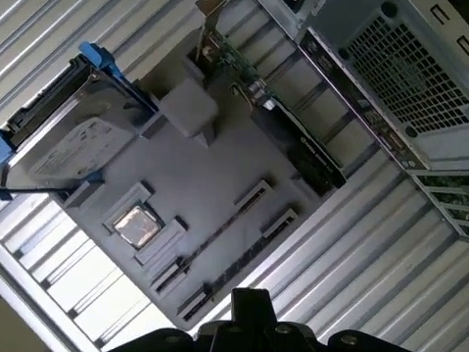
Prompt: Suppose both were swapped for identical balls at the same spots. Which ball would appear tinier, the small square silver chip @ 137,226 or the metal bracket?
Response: the small square silver chip

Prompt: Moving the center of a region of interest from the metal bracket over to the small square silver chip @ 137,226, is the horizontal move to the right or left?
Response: left

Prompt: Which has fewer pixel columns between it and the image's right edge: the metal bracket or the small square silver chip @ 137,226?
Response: the metal bracket

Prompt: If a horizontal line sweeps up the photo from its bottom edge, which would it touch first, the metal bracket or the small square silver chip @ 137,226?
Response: the small square silver chip

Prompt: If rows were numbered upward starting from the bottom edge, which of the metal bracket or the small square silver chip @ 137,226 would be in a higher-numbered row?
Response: the metal bracket

